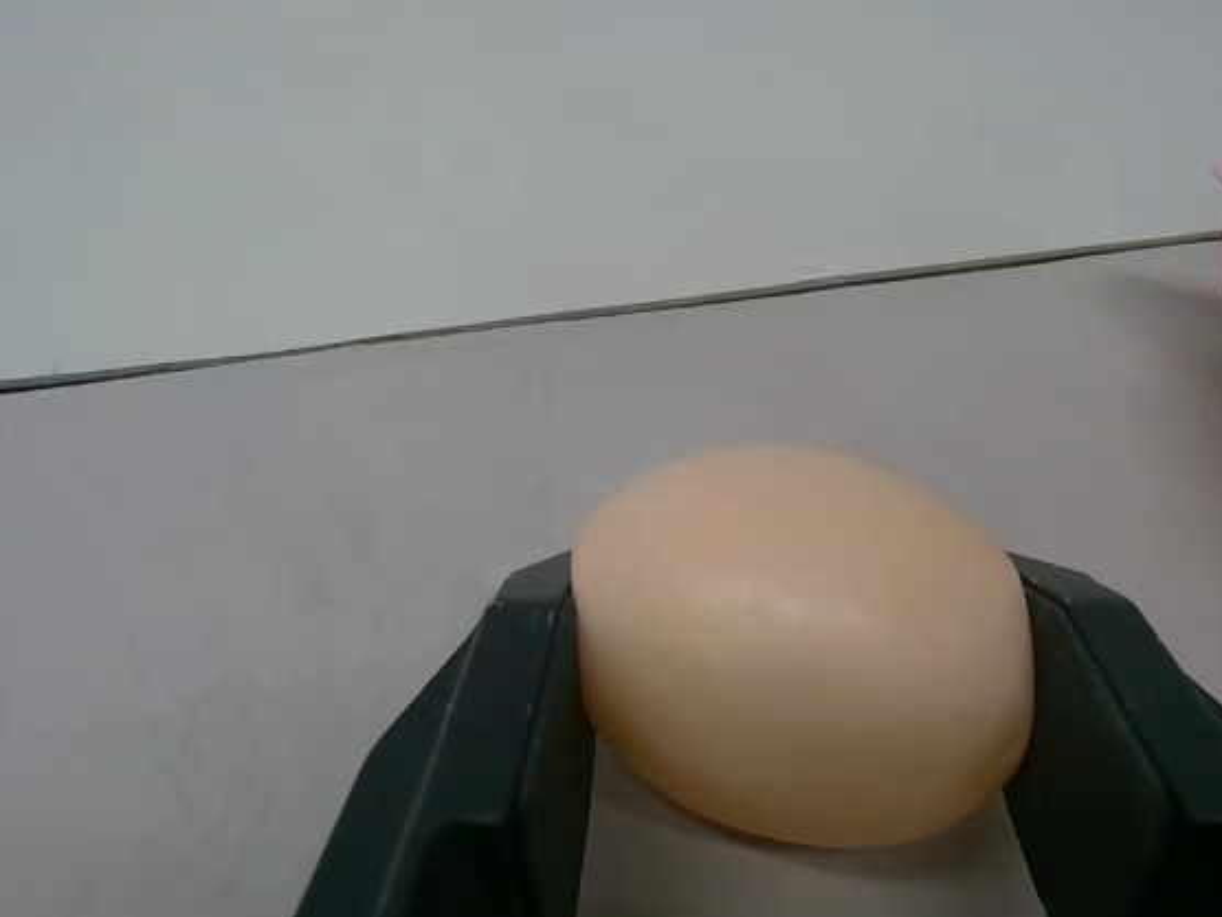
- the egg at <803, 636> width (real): 4.2 centimetres
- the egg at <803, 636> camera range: 7.5 centimetres
